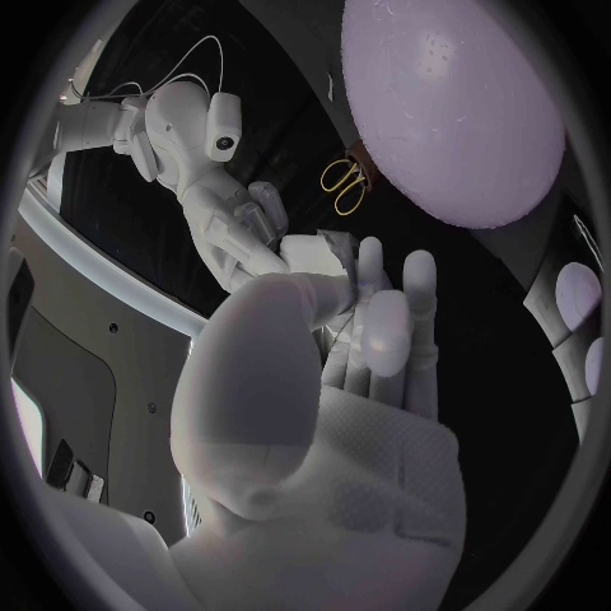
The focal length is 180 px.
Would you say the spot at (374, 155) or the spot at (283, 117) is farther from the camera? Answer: The spot at (283, 117) is further away.
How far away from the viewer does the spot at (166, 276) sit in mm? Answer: I'd estimate 1218 millimetres.
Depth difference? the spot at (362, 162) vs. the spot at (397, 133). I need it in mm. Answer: 192 millimetres.
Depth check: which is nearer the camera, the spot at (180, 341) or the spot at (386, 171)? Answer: The spot at (386, 171).
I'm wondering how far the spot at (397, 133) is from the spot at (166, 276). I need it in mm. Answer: They're about 1744 millimetres apart.
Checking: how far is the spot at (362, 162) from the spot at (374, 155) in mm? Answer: Just about 204 millimetres.
